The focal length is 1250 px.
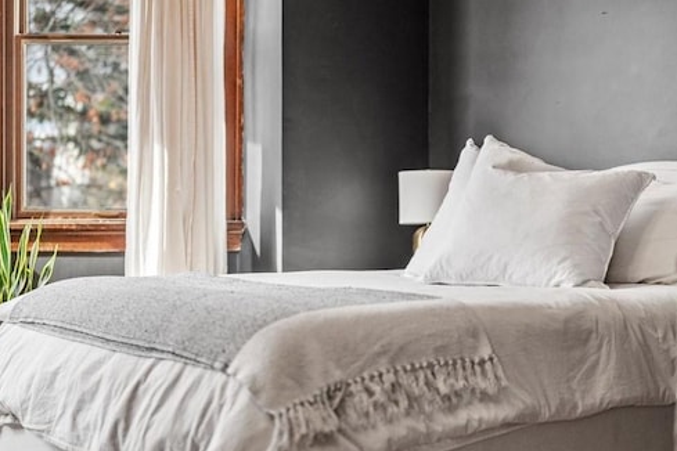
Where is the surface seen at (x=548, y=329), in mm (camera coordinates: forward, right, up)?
(2946, 493, -245)

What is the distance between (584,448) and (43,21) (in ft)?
10.1

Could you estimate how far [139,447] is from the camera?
8.87 ft

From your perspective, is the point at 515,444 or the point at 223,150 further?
the point at 223,150

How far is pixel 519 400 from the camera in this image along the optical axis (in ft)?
9.30

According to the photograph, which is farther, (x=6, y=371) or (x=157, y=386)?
(x=6, y=371)

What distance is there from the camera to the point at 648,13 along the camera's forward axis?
4.24 metres

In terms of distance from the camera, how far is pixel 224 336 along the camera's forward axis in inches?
104

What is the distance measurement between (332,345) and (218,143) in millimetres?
2668

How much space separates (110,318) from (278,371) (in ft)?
2.36

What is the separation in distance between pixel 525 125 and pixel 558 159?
246 millimetres

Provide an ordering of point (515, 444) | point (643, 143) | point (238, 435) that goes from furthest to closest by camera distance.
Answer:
point (643, 143), point (515, 444), point (238, 435)

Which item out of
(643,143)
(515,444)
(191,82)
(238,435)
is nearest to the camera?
(238,435)

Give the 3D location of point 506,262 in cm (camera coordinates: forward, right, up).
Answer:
(359, 48, -10)

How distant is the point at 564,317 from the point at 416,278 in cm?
101

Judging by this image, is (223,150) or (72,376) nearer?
(72,376)

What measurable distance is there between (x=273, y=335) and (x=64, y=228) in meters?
2.72

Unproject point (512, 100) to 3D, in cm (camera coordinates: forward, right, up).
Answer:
(491, 68, 49)

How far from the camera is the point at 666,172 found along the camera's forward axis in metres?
3.98

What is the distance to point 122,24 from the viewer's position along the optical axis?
17.0ft

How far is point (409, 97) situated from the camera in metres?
5.38

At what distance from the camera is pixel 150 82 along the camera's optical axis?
16.5 feet

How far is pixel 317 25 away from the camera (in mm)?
5167
